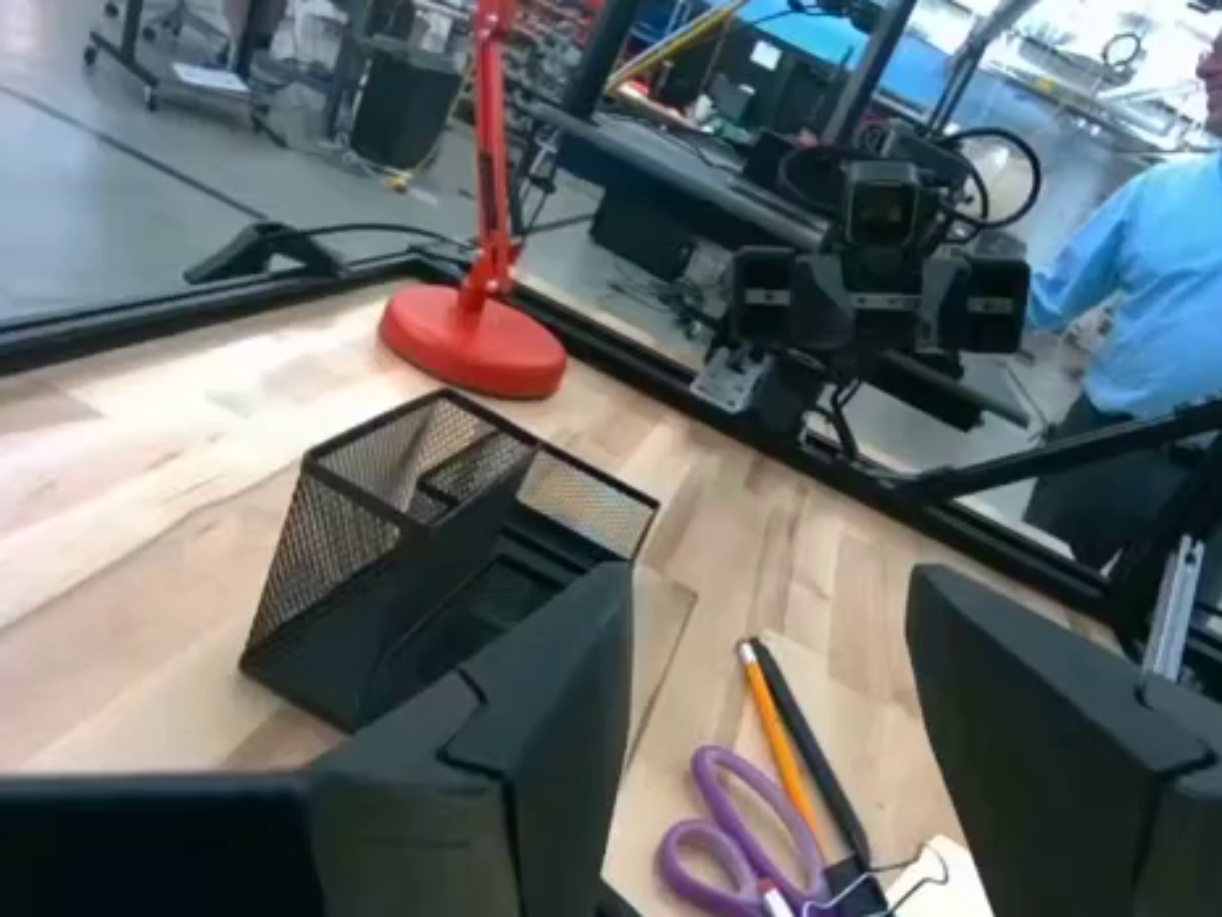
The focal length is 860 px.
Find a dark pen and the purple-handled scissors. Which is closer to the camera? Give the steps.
Dark pen: at (791, 715), depth ≈ 44.1 cm
Purple-handled scissors: at (722, 836), depth ≈ 35.0 cm
Compare the depths: 35.0 < 44.1
Closer: purple-handled scissors
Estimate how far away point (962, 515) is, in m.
0.833
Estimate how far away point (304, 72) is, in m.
4.166
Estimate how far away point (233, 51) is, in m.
4.115
